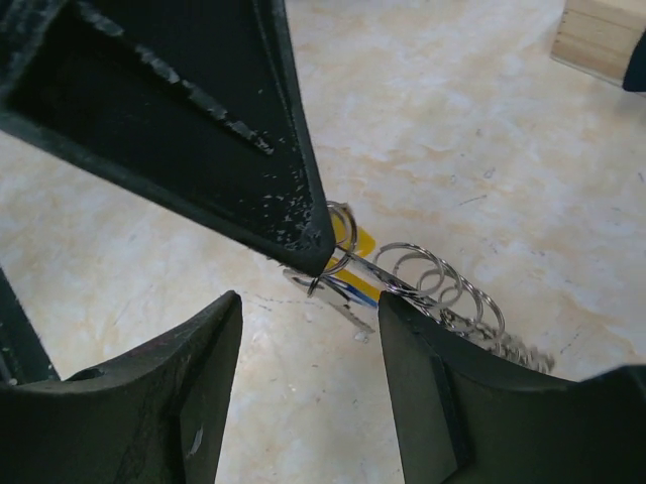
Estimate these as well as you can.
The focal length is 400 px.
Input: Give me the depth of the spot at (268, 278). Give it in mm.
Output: around 277mm
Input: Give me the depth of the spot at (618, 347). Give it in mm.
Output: around 210mm
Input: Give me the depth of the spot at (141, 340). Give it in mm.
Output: around 277mm
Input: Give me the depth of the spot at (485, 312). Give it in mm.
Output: around 234mm
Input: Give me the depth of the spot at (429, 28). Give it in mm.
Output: around 363mm
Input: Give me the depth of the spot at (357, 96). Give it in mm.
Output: around 342mm
